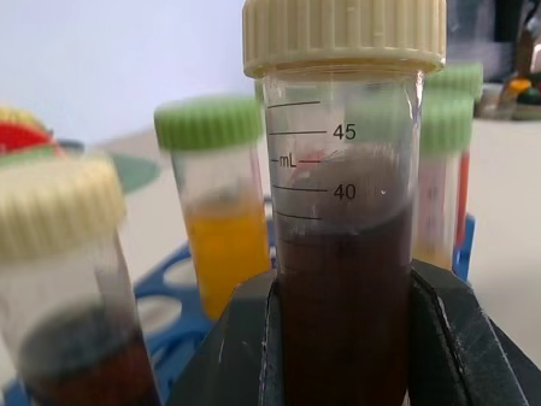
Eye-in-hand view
The point at (x=210, y=230) and the dark brown tube located at (x=342, y=260) are 9 centimetres apart.
The point at (x=330, y=310) and the point at (x=251, y=145) sit about 9 centimetres from each other.
The camera depth at the point at (x=339, y=337) is 8 centimetres.
Of the point at (x=210, y=230) and the dark brown tube located at (x=342, y=260), the one with the larger depth is the point at (x=210, y=230).
Checking the point at (x=251, y=145) against the point at (x=330, y=310), the one with less depth is the point at (x=330, y=310).
